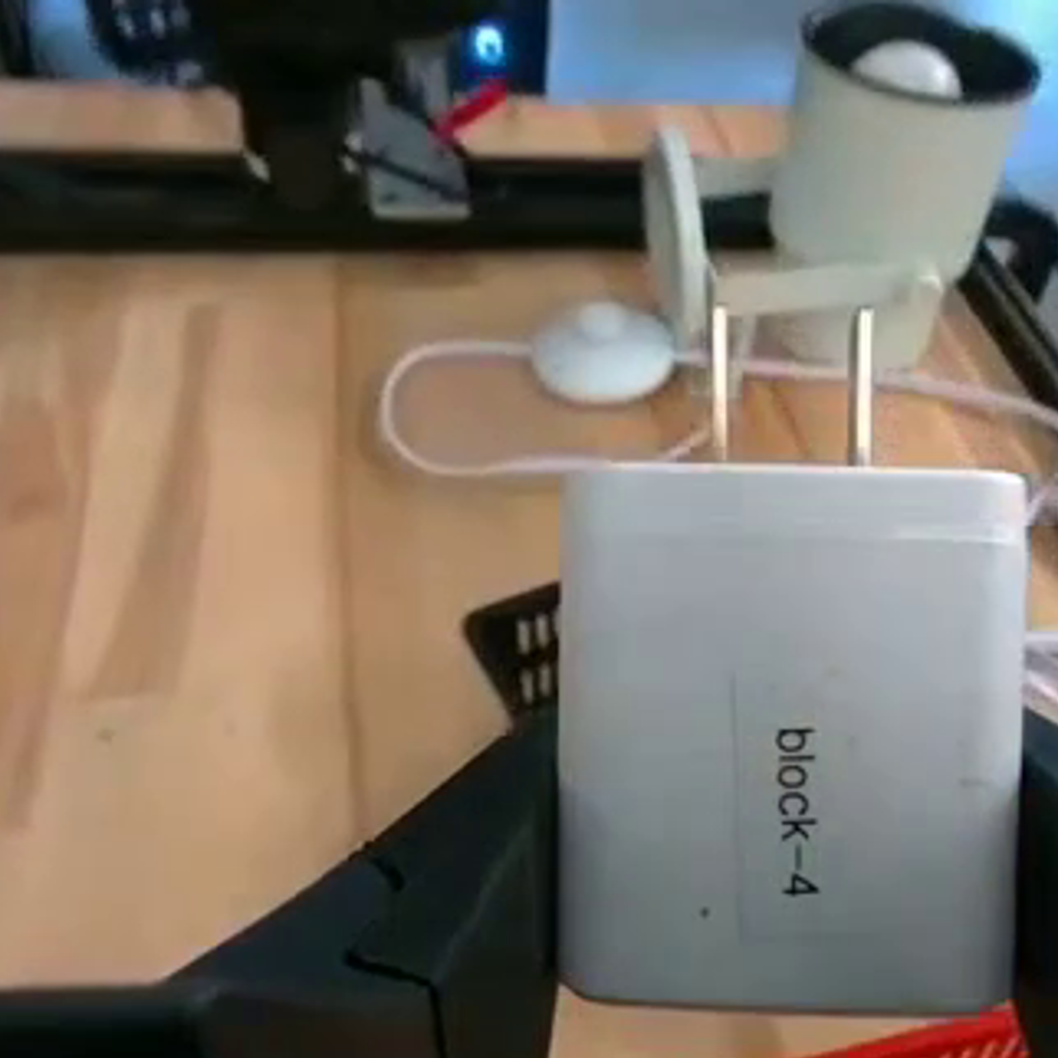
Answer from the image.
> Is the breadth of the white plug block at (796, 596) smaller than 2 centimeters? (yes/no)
No.
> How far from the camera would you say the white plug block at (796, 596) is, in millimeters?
It's about 88 millimeters away.
